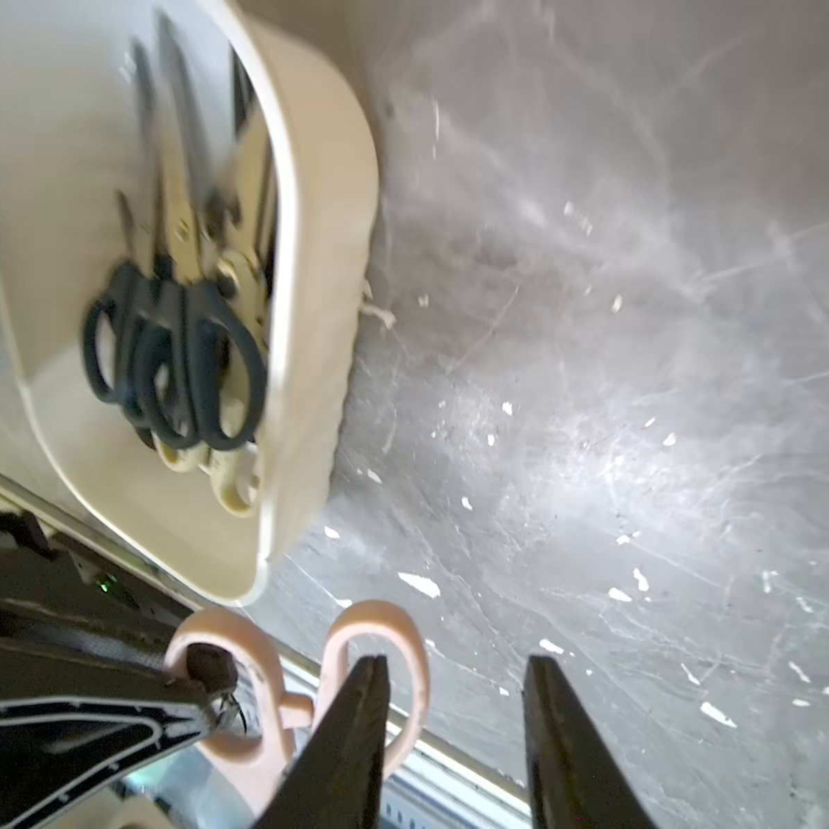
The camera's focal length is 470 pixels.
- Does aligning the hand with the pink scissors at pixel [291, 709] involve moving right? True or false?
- false
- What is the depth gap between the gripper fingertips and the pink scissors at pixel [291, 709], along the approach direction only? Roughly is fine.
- Along the tool axis, the pink scissors at pixel [291, 709] sits beyond the tool tip by 1 cm.
